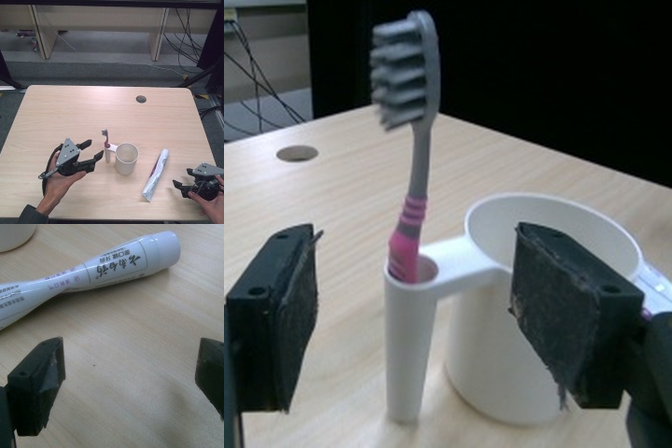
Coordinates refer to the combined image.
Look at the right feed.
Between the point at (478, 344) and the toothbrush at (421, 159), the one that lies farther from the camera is the point at (478, 344).
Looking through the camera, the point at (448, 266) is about 16.0 cm away.
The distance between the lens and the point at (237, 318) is 6.6 cm.
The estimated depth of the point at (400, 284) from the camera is 14.8 cm.
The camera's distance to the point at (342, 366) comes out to 22.7 cm.
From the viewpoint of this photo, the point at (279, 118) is 195.7 cm away.
